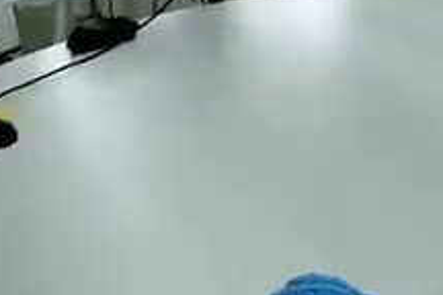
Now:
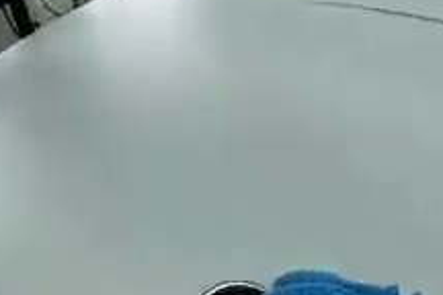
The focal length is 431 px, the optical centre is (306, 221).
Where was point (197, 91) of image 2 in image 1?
[442, 98]
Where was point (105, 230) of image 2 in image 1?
[380, 179]
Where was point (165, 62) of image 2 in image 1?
[400, 64]
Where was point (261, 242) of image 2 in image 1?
out of view
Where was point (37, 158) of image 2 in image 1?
[282, 102]
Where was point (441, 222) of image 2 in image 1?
out of view
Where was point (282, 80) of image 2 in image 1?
out of view
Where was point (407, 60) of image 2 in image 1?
out of view
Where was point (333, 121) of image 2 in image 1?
out of view
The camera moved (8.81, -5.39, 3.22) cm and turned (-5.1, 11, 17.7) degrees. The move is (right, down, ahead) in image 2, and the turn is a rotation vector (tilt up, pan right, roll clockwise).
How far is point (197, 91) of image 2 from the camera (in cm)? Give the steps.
In image 1: (442, 98)
Lens distortion: too large to triangulate
Depth ≈ 30.2 cm
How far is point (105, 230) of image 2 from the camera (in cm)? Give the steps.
In image 1: (380, 179)
Lens distortion: too large to triangulate
Depth ≈ 20.6 cm
